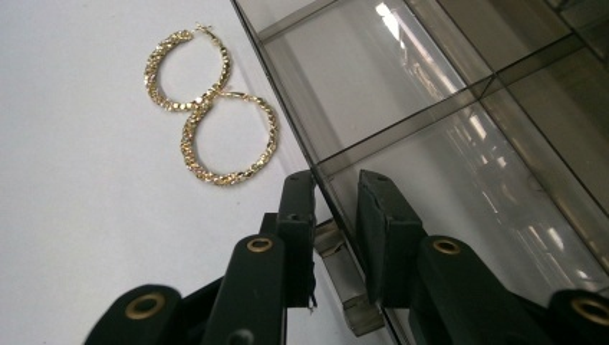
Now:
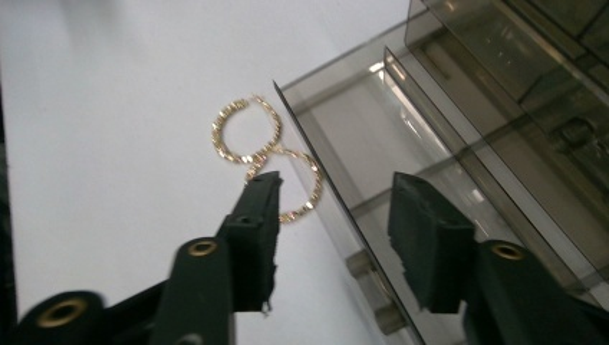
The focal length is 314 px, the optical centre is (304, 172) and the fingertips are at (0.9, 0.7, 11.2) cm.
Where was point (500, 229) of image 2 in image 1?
[532, 195]
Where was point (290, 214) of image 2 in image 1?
[236, 176]
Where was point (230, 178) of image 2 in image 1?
[165, 131]
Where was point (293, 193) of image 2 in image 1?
[242, 147]
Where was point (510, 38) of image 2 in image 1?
out of view
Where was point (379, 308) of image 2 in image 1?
[355, 299]
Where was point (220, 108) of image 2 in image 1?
[159, 42]
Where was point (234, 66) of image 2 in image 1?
out of view
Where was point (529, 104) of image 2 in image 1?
[576, 15]
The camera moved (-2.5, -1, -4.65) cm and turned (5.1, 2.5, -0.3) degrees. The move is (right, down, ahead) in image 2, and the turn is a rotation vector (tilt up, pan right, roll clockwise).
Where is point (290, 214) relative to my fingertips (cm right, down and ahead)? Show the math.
Same point in image 1: (236, 176)
Lens distortion: small
Corrected for the turn = (236, 176) rotated by (-5.1, -2.5, 0.3) degrees = (221, 204)
Shift in x = 221 - 290 = -69 px
Pixels from centre = 221 - 304 = -83 px
Depth = (focal length · move right - pixels from centre · move ahead) / shift = (314 · (-2.5) - (-83) · (-4.65)) / (-69) = (-785 - 385.95) / (-69) = -1170.95 / (-69) = 17.0 cm
Right of the camera = (x - centre x) · depth / focal length = (290 - 304) · 17.0 / 314 = -0.8 cm
Down from the camera = (y - centre y) · depth / focal length = (214 - 172) · 17.0 / 314 = 2.3 cm
Offset = (right, down, depth) - fingertips = (-0.8, 2.3, 17.0) - (0.9, 0.7, 11.2) = (-1.7, 1.6, 5.8) cm
Between the fingers? no
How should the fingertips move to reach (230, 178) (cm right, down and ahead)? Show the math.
Same point in image 1: (165, 131)
Lens distortion: small
Corrected for the turn = (165, 131) rotated by (-5.1, -2.5, 0.3) degrees = (150, 158)
Shift in x = 150 - 230 = -80 px
Pixels from centre = 150 - 304 = -154 px
Depth = (focal length · move right - pixels from centre · move ahead) / shift = (314 · (-2.5) - (-154) · (-4.65)) / (-80) = (-785 - 716.1) / (-80) = -1501.1 / (-80) = 18.8 cm
Right of the camera = (x - centre x) · depth / focal length = (230 - 304) · 18.8 / 314 = -4.4 cm
Down from the camera = (y - centre y) · depth / focal length = (178 - 172) · 18.8 / 314 = 0.4 cm
Offset = (right, down, depth) - fingertips = (-4.4, 0.4, 18.8) - (0.9, 0.7, 11.2) = (-5.3, -0.3, 7.6) cm
Between the fingers? no
